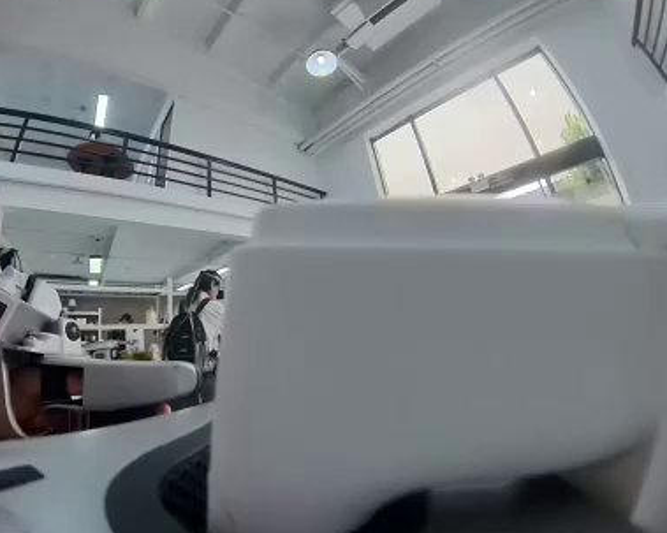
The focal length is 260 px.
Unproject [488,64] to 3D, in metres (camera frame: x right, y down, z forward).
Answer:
(2.211, -2.632, 2.879)

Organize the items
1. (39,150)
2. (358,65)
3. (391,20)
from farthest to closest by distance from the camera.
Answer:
(358,65), (391,20), (39,150)

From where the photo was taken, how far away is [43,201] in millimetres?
1412

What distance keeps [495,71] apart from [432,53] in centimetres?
92.2

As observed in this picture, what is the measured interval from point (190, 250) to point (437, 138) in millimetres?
3891

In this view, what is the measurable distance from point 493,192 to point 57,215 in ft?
15.95

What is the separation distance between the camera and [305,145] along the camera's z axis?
4237 mm

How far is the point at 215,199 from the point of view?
108.52 inches

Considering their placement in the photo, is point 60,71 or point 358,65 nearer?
point 60,71

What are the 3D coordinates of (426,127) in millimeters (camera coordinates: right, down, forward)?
(1486, -2081, 3758)

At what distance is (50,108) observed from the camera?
2121 millimetres

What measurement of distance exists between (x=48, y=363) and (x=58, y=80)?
4622 millimetres

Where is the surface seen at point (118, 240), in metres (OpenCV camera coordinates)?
(-2.436, -0.287, 2.398)

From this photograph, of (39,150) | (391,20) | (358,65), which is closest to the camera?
(39,150)

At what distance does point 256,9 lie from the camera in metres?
2.50

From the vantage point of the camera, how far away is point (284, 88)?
387.8cm

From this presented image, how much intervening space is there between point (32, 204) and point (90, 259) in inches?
58.12

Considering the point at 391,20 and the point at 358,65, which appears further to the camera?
the point at 358,65

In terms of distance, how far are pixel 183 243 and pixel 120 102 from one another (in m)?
2.49

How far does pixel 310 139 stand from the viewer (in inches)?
165.29

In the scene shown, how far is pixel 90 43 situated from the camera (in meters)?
1.73

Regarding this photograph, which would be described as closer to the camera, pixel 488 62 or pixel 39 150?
pixel 39 150

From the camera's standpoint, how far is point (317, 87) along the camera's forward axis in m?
3.99
